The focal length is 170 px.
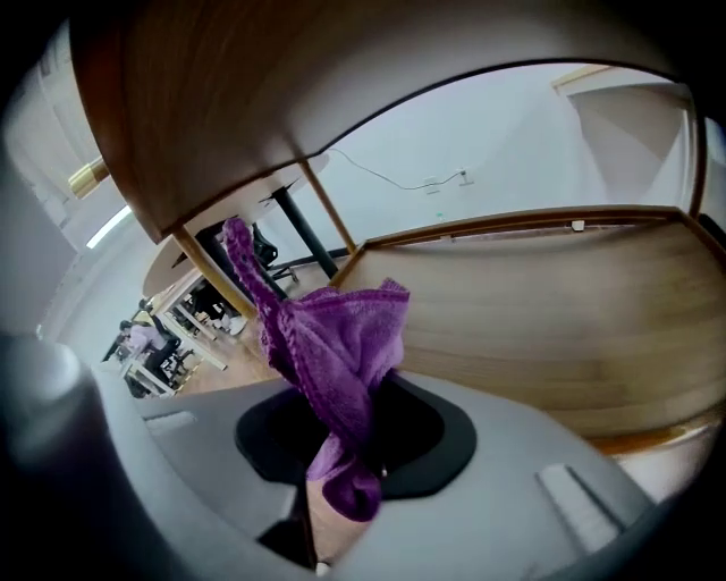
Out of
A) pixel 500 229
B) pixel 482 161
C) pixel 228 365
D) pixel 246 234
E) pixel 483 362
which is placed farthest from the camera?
pixel 228 365

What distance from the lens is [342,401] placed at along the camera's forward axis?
68mm

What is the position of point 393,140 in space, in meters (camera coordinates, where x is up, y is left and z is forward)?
(0.819, -0.167, 0.773)

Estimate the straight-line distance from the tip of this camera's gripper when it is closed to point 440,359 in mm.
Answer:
84

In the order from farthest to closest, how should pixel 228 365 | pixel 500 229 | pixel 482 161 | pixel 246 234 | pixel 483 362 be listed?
pixel 228 365
pixel 482 161
pixel 500 229
pixel 483 362
pixel 246 234

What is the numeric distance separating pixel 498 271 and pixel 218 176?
12.36 inches

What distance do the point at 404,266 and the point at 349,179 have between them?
43.72 inches

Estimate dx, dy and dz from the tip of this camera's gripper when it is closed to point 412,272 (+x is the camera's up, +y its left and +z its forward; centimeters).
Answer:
(7.4, -8.0, 14.1)

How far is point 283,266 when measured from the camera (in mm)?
2560

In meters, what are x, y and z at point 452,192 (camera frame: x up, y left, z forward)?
(0.543, -0.510, 0.843)

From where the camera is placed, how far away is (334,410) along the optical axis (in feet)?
0.217

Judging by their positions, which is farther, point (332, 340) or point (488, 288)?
point (488, 288)

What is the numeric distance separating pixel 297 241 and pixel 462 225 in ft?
6.982

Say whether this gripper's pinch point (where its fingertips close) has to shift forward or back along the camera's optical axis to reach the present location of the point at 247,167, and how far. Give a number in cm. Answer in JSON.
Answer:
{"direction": "forward", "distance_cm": 3.3}

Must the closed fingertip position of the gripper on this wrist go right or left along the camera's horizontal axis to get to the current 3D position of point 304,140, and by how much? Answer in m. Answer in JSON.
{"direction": "left", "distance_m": 0.063}

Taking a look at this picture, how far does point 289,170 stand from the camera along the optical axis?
479mm

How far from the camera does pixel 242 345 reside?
129.4cm

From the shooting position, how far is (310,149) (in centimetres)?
20.8

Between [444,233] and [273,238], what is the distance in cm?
246.6

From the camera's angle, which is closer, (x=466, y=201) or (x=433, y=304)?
(x=433, y=304)

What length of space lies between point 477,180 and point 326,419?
110.3 cm

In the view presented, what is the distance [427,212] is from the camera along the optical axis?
101.4 cm

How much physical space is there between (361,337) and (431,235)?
25.8cm

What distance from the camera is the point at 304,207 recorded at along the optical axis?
154.8 cm

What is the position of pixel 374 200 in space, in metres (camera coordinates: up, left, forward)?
(0.611, -0.084, 1.127)

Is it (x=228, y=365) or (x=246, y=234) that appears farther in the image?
(x=228, y=365)

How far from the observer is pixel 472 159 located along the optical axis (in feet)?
2.166
